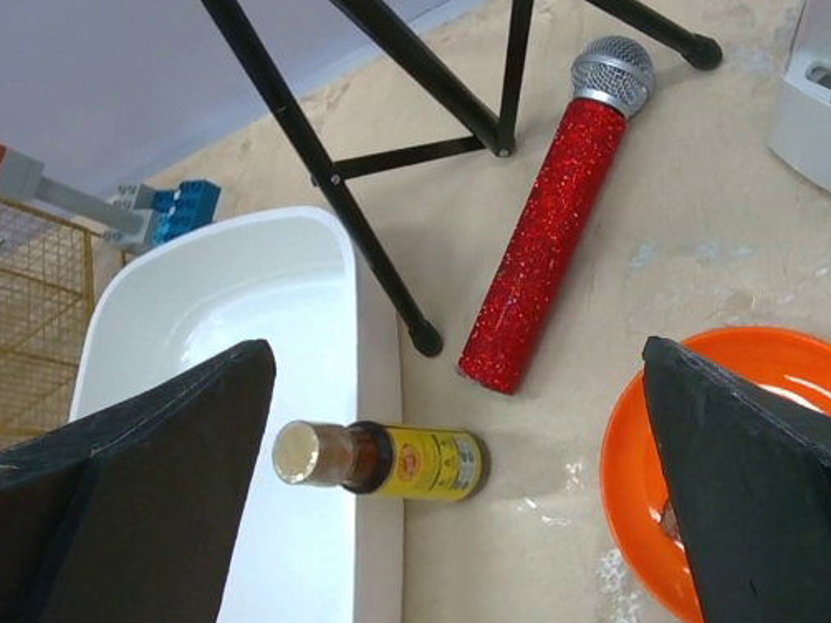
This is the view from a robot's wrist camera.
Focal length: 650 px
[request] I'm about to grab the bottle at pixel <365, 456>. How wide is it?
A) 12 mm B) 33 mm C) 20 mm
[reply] B
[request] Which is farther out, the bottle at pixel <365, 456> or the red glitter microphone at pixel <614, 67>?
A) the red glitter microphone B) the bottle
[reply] A
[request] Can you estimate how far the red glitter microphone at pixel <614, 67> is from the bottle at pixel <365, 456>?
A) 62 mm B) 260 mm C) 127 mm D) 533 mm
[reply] B
